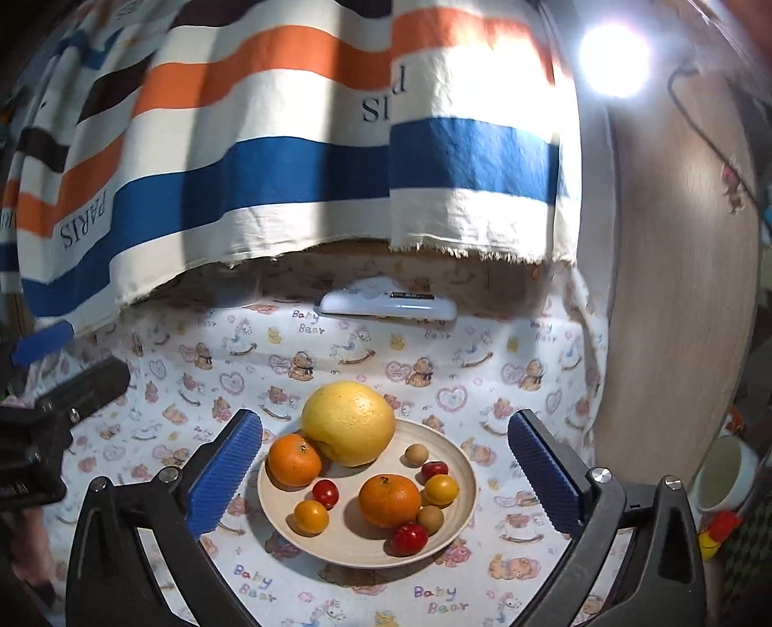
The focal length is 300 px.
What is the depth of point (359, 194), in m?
0.31
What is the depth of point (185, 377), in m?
0.32
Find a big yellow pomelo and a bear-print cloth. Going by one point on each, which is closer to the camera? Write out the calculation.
Big yellow pomelo: pixel (349, 423), depth: about 24.0 cm
Bear-print cloth: pixel (217, 386), depth: about 32.4 cm
Compare the depths: 24.0 < 32.4
Closer: big yellow pomelo
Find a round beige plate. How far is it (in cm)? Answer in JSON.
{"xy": [463, 487], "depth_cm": 23.4}
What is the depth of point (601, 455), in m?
0.27
